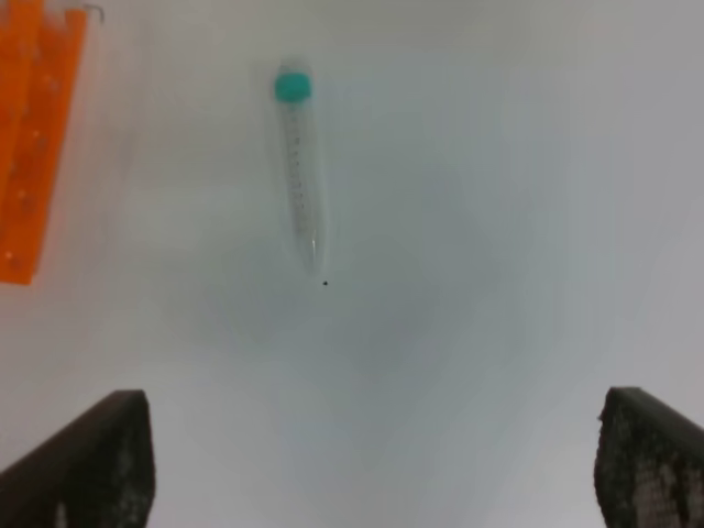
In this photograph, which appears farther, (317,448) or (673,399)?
(317,448)

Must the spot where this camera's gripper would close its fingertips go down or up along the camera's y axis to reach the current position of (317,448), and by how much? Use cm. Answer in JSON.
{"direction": "down", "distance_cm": 7.3}

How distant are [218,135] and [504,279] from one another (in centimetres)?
19.3

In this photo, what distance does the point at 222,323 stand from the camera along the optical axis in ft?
1.280

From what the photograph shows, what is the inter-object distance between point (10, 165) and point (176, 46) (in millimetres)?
126

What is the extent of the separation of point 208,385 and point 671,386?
26.3cm

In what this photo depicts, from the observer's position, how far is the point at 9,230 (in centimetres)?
38.0

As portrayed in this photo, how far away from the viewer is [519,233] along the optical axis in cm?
40.0

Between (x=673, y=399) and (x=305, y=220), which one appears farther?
(x=305, y=220)

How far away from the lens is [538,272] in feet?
1.297

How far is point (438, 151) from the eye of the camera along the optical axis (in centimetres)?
41.0

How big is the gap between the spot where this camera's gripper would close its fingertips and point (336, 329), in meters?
0.270

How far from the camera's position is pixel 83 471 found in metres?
0.107

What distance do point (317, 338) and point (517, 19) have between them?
0.778ft

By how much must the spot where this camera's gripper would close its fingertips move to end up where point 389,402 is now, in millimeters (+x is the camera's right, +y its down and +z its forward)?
(18, 48, 262)

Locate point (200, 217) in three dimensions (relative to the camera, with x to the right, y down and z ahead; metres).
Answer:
(-0.092, -0.029, 0.402)

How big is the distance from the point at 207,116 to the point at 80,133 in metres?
0.077

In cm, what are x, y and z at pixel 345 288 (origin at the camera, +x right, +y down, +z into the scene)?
(-0.5, 1.4, 39.4)

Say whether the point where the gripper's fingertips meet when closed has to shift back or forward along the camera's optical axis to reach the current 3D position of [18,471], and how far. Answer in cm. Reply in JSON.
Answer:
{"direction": "back", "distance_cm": 2.9}

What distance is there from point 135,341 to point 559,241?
25.4cm

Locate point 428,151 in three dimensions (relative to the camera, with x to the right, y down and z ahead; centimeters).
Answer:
(4.5, -7.0, 41.0)

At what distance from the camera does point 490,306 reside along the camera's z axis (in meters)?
0.392

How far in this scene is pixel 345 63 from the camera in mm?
421

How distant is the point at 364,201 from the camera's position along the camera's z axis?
404 millimetres

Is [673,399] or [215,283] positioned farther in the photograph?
[215,283]
